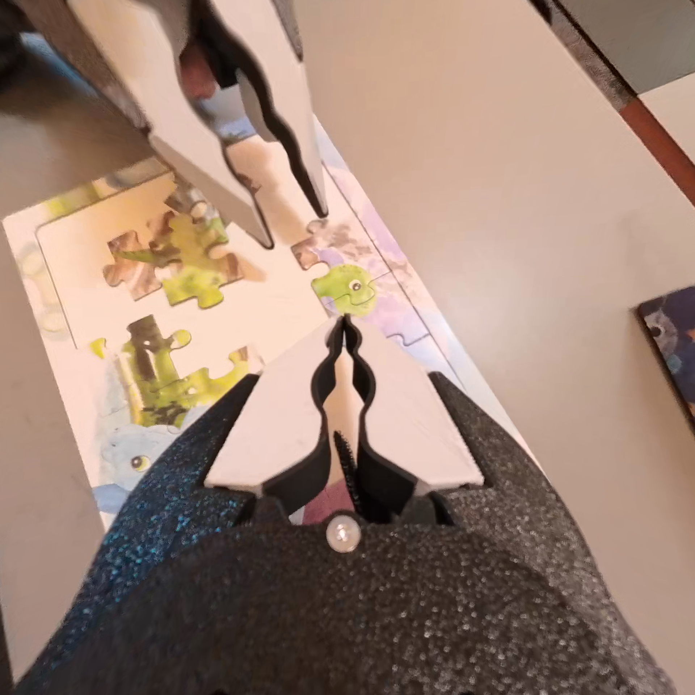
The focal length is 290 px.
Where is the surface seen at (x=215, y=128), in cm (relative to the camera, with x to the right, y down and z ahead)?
(-9.3, -15.4, 20.5)

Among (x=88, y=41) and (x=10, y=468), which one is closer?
(x=88, y=41)

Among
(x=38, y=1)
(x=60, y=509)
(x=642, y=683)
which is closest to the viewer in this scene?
(x=642, y=683)

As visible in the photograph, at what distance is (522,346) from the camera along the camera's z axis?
172 millimetres

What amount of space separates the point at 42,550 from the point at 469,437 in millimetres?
217

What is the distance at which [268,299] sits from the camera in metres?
0.180

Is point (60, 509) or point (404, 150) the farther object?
point (404, 150)

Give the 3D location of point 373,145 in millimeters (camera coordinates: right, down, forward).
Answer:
(18, -140, 202)

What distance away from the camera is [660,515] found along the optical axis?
15.2 centimetres

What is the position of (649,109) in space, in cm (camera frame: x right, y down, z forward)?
(21.4, -16.8, 20.6)

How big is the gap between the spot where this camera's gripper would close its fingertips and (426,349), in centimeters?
5.3

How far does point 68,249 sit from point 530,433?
301 millimetres

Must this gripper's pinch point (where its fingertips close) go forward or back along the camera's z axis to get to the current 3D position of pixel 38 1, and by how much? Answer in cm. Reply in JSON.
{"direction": "back", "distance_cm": 5.7}

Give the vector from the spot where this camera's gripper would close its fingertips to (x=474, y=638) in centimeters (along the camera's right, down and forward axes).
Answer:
(1.8, 5.5, -11.2)

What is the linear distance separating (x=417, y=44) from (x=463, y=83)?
0.049 m

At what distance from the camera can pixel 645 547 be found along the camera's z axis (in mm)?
149

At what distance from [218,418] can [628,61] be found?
0.361 m

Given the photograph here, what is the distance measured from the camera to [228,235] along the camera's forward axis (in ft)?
0.618

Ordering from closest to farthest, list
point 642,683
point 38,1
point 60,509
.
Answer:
point 642,683, point 38,1, point 60,509

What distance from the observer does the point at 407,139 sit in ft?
0.666

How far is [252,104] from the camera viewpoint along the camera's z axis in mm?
160

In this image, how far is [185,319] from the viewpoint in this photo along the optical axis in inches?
6.96

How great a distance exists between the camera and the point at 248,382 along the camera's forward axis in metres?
0.091

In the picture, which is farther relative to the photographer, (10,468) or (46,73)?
(46,73)

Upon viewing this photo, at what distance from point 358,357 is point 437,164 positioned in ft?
0.555

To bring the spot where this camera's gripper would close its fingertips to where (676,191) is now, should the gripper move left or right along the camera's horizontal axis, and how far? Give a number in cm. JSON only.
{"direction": "right", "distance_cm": 21.8}

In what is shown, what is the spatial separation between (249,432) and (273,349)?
0.331 feet
